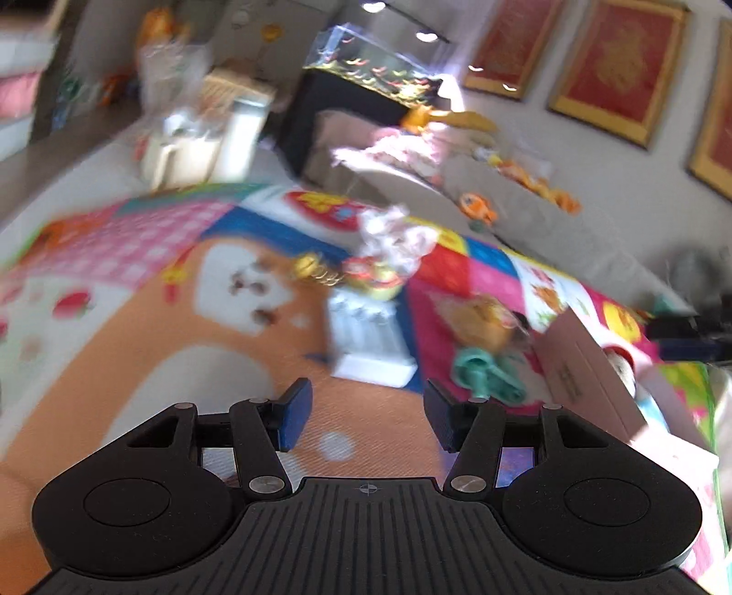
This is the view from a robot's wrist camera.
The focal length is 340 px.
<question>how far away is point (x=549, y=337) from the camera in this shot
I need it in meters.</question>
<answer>approx. 0.317 m</answer>
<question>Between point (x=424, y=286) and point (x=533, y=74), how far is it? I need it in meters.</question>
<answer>approx. 2.101 m</answer>
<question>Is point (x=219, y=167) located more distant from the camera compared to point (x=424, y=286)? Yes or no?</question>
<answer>yes</answer>
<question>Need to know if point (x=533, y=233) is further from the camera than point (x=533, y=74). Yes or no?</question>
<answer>no</answer>
